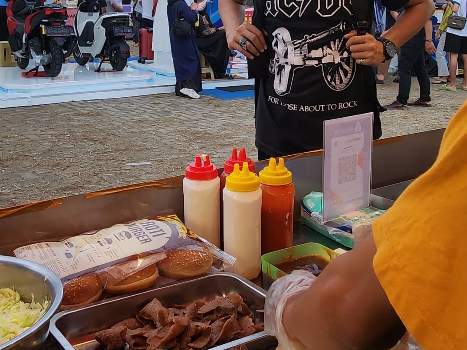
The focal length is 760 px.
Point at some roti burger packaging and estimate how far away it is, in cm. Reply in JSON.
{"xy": [125, 259], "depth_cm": 121.4}
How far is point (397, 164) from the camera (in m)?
1.775
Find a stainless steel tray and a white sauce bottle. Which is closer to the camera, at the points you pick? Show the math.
Stainless steel tray: at (128, 307), depth ≈ 113.1 cm
White sauce bottle: at (243, 221), depth ≈ 127.4 cm
Depths: 113.1 < 127.4
Closer: stainless steel tray
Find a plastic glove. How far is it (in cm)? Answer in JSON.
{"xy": [290, 348], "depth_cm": 91.2}
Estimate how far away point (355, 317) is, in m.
0.709
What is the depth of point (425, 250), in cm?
62.6
